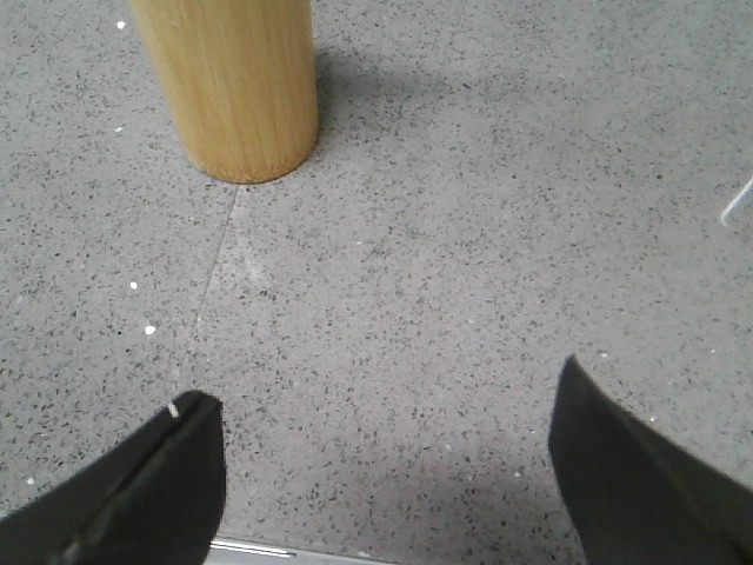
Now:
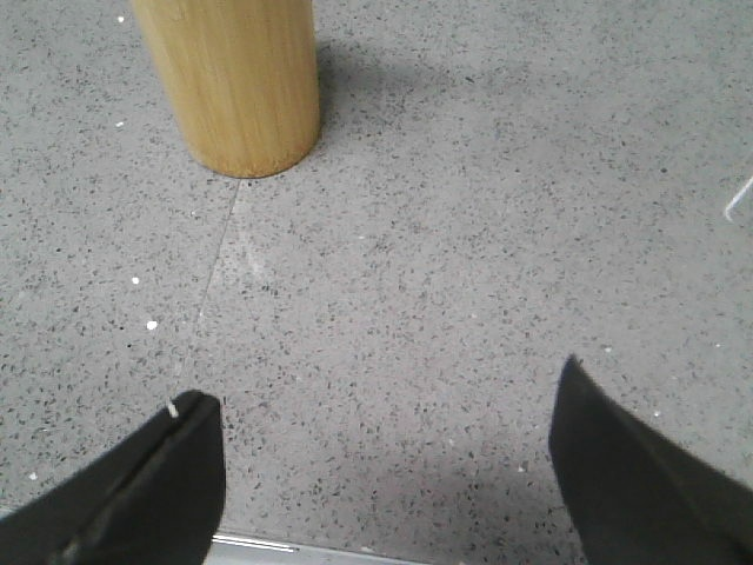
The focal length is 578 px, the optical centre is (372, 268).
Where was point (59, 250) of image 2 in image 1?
[57, 254]
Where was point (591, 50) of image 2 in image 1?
[587, 57]
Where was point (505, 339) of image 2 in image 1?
[501, 344]
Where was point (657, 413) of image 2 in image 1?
[652, 418]
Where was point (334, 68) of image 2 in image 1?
[332, 75]
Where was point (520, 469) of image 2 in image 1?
[517, 473]
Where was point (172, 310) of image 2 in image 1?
[170, 314]
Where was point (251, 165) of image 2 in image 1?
[249, 170]
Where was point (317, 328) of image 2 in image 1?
[314, 333]
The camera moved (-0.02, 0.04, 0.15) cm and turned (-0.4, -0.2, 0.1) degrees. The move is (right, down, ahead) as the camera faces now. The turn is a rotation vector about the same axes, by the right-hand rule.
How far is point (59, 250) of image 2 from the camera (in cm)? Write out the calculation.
In image 1: (57, 254)
Lens distortion: small
Corrected for the turn = (57, 254) rotated by (0.4, 0.2, -0.1) degrees = (60, 251)
Shift in x = 60 - 59 = 1 px, too small to triangulate
Depth ~ 30.3 cm
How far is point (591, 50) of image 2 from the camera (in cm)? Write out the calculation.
In image 1: (587, 57)
Lens distortion: small
Corrected for the turn = (587, 57) rotated by (0.4, 0.2, -0.1) degrees = (589, 52)
Shift in x = 589 - 591 = -2 px, too small to triangulate
Depth ~ 37.9 cm
